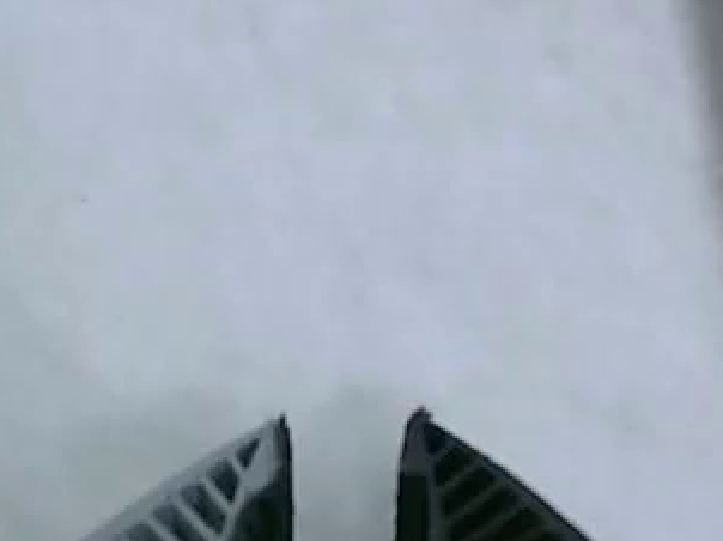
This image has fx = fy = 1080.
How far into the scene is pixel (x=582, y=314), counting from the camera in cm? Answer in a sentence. It's 15.2 centimeters away.
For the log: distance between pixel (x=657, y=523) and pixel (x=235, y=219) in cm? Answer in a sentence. The distance is about 7.5 centimeters.
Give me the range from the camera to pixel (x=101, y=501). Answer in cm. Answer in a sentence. I'd say 16.1 centimeters.
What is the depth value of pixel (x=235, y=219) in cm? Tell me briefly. Around 15.9 centimeters.
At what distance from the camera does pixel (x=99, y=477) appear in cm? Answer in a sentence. I'd say 16.3 centimeters.
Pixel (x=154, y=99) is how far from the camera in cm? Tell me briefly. 16.1 centimeters.
